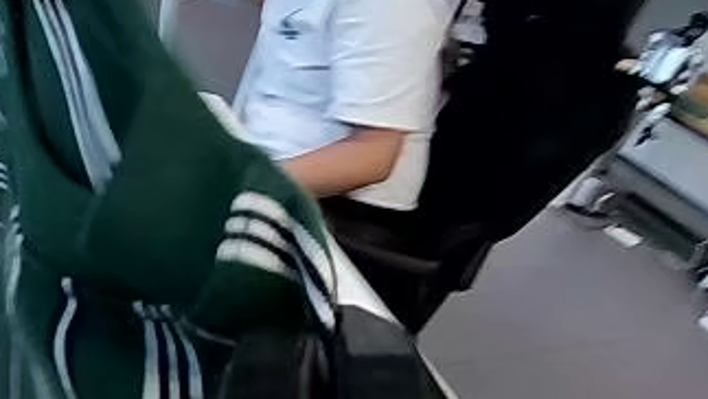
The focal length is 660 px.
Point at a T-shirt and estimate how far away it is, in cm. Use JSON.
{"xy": [351, 29], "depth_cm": 94.4}
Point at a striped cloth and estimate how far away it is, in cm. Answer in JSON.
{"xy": [104, 242], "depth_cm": 10.2}
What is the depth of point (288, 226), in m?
0.092
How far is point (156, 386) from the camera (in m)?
0.100
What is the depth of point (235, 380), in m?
0.072
